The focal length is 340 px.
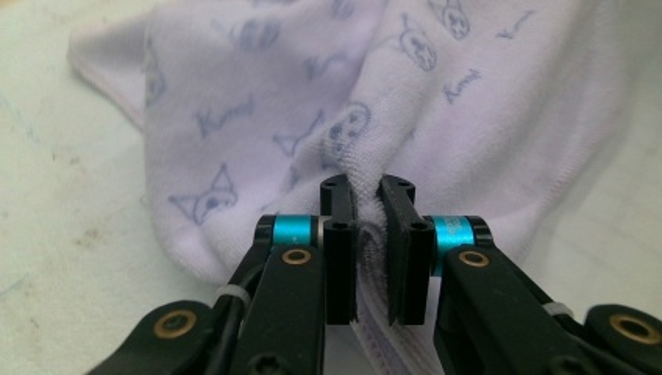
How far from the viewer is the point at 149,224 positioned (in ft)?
0.555

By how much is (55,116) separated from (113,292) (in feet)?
0.442

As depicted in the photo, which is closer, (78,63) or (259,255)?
(259,255)

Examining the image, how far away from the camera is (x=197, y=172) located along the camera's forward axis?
147mm

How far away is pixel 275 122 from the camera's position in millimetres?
152

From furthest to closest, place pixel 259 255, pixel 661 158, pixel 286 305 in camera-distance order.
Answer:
pixel 661 158, pixel 259 255, pixel 286 305

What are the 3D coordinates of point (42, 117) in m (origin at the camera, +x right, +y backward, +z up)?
(-0.182, -0.213, 0.044)

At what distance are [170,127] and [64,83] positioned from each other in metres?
0.150

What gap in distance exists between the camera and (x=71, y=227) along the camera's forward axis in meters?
0.170

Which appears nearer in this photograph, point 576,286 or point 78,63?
point 576,286

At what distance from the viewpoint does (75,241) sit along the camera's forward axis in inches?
6.53

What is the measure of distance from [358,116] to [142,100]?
0.543 feet

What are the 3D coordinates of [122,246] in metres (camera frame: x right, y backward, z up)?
(-0.101, -0.163, -0.028)

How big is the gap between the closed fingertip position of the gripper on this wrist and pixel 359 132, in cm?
2.7

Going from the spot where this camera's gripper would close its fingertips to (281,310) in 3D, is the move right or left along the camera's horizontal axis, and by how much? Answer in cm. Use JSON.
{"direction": "left", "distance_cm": 1.8}

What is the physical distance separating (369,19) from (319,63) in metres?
0.036

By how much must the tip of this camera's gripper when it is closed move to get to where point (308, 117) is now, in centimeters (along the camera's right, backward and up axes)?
(-2.0, -3.9, 3.9)

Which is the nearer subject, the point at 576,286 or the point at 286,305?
the point at 286,305

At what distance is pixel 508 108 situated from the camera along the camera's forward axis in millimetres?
142

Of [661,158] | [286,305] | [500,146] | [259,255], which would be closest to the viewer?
[286,305]

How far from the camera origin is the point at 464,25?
0.164 meters

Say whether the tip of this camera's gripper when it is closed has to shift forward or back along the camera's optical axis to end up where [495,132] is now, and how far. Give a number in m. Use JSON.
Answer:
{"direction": "forward", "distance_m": 0.024}

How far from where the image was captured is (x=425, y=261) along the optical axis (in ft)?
0.255

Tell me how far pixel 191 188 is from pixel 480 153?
12.0 centimetres

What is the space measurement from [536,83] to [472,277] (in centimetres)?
12.8

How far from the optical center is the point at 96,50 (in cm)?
24.1

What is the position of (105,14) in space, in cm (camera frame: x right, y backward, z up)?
(-18.3, -27.2, 14.0)
